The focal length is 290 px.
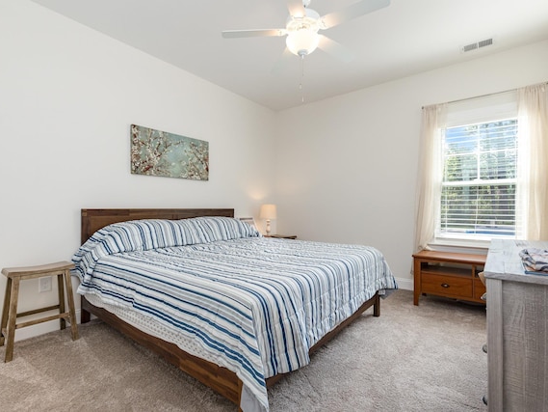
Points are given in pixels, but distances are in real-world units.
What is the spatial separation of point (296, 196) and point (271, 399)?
360 centimetres

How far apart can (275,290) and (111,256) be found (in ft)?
5.24

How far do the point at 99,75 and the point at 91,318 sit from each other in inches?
94.1

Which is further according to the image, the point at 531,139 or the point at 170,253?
the point at 531,139

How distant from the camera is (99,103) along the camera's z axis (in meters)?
2.83

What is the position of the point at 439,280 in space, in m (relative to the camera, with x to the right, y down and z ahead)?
(1.78, 0.80, 3.18)

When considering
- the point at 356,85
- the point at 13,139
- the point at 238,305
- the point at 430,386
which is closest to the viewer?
the point at 238,305

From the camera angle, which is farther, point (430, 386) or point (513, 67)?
point (513, 67)

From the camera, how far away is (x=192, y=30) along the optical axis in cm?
279

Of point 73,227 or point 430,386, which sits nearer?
point 430,386

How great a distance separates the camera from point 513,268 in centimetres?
122

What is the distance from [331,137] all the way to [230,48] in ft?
6.83

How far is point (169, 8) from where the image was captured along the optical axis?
8.08 feet

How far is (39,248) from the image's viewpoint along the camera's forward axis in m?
2.42

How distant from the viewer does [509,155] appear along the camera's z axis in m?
3.28

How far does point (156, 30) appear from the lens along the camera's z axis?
278 cm

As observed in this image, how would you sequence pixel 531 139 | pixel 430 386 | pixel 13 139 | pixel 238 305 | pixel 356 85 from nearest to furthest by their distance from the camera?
pixel 238 305 → pixel 430 386 → pixel 13 139 → pixel 531 139 → pixel 356 85

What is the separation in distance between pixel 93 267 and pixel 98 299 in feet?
0.84

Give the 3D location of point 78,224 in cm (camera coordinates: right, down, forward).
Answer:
(-186, 17, 267)

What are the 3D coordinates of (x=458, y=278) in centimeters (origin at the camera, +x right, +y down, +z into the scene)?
(193, 75, 309)

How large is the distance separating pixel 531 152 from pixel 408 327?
2.21 metres

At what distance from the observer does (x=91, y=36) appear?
109 inches

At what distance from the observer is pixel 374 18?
8.65 ft
